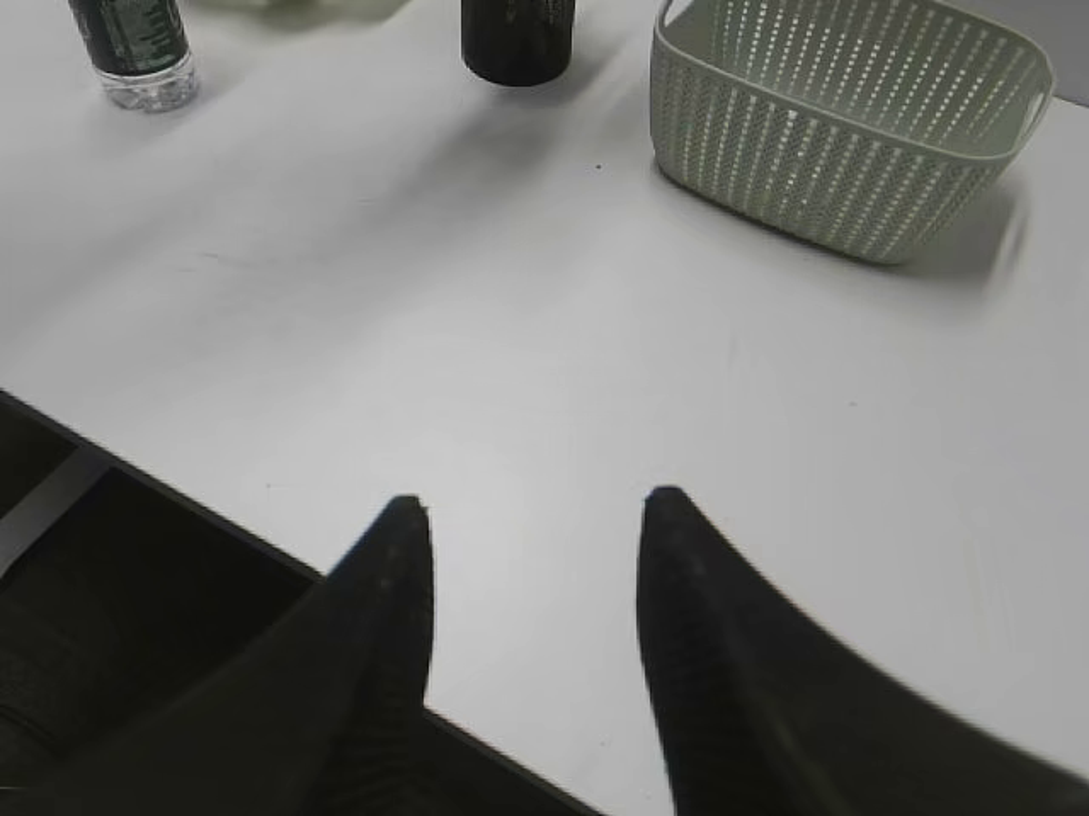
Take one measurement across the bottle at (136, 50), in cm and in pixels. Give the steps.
True size ≈ 5.5 cm
Endpoints: (93, 63), (184, 36)
Apparent size = √((184 − 93)² + (63 − 36)²) = 95 px
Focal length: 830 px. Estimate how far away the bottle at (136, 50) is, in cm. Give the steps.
Depth = focal length × true size ÷ apparent size = 830 × 5.5 ÷ 95 = 48.1 cm
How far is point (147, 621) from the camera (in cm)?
104.4
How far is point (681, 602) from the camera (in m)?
0.096
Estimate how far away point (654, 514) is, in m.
0.110
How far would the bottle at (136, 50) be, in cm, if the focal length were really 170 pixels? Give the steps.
Depth = focal length × true size ÷ apparent size = 170 × 5.5 ÷ 95 = 9.8 cm
